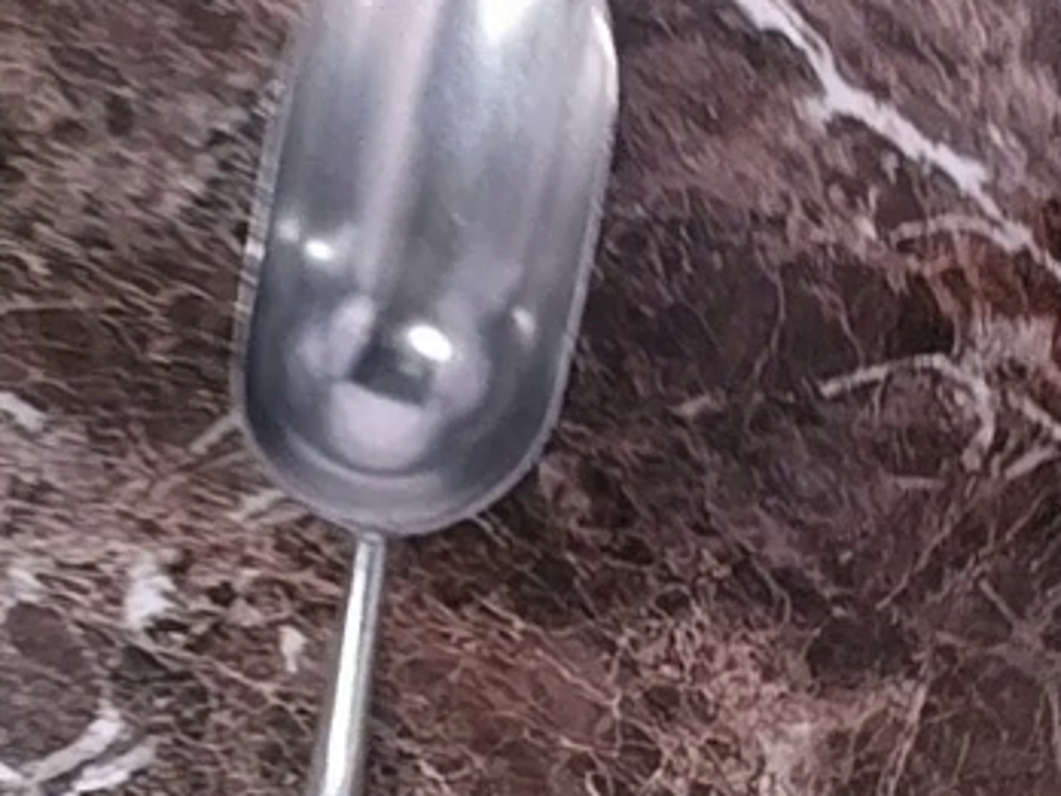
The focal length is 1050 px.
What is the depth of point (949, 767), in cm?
23.3
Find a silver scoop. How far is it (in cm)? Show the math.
Pixel: (437, 154)
Endpoints: (240, 337), (560, 401)
Size in pixels = sqrt((560 - 240)^2 + (401 - 337)^2) = 326 px
Actual size: about 5.8 cm
Distance from the camera = focal length * actual size / size in pixels = 1050 * 5.8 / 326 = 18.7 cm
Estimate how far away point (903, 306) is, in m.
0.25
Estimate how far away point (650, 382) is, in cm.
23.0
